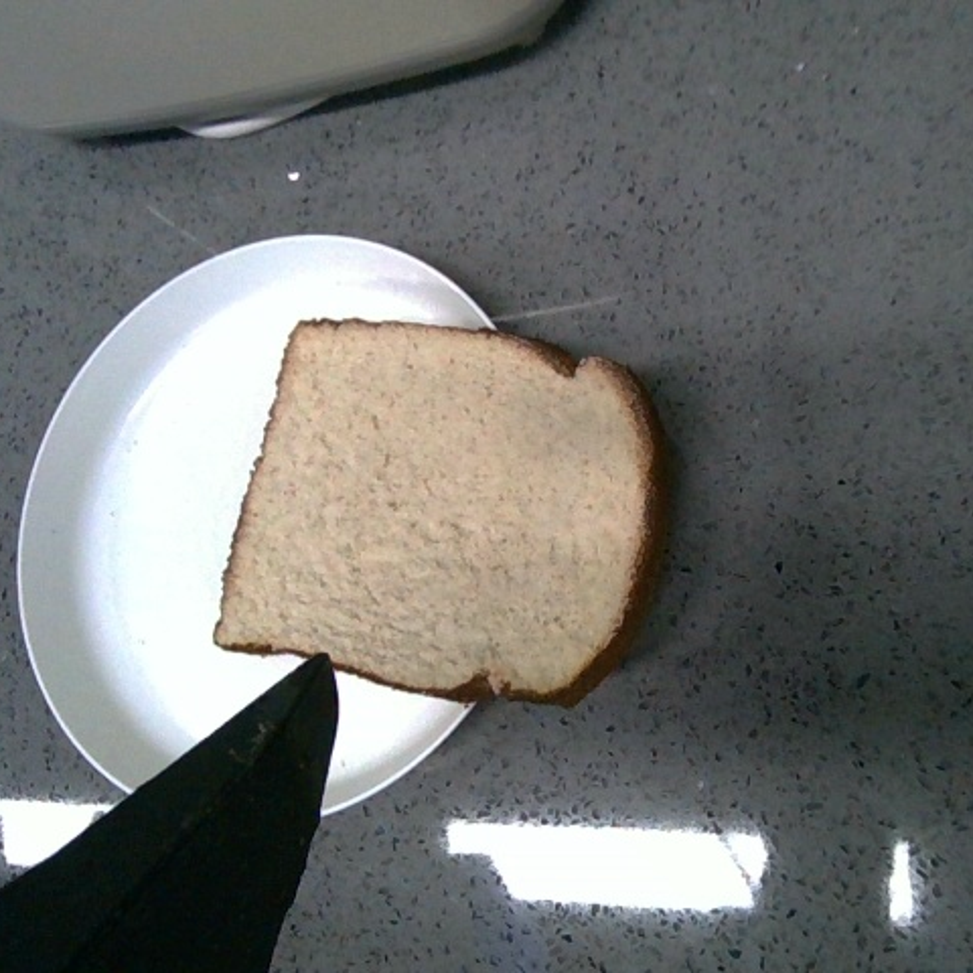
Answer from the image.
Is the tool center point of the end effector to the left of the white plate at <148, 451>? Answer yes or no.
No.
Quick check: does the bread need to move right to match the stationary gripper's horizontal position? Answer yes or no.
Yes.
